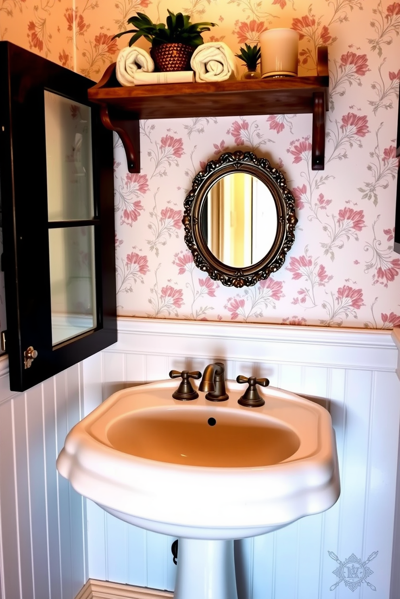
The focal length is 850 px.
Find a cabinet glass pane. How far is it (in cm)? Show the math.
Pixel: (68, 159)
Edges: (62, 96), (72, 218)
Size in pixels = sqrt((72 - 62)^2 + (218 - 96)^2) = 122 px
Real size: about 28.2 cm
Distance = focal length * real size / size in pixels = 850 * 28.2 / 122 = 196.5 cm
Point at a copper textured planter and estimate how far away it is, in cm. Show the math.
Pixel: (172, 57)
Edges: (151, 56), (191, 57)
Size in pixels = sqrt((191 - 151)^2 + (57 - 56)^2) = 40 px
Real size: about 8.9 cm
Distance = focal length * real size / size in pixels = 850 * 8.9 / 40 = 189.1 cm
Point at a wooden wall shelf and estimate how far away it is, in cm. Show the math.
Pixel: (213, 104)
Edges: (91, 100), (327, 98)
Size in pixels = sqrt((327 - 91)^2 + (100 - 98)^2) = 236 px
Real size: about 52.9 cm
Distance = focal length * real size / size in pixels = 850 * 52.9 / 236 = 190.5 cm
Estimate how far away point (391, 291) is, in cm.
201.8
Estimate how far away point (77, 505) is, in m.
2.227
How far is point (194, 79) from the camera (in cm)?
186.8
